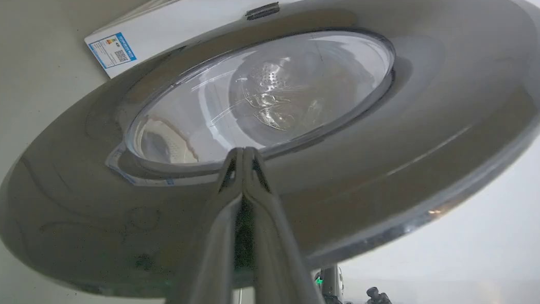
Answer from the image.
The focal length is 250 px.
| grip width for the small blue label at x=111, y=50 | 6.8 centimeters |
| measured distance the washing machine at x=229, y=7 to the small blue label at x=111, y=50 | 33.5 centimeters |
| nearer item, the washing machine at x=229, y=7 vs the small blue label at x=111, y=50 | the washing machine |
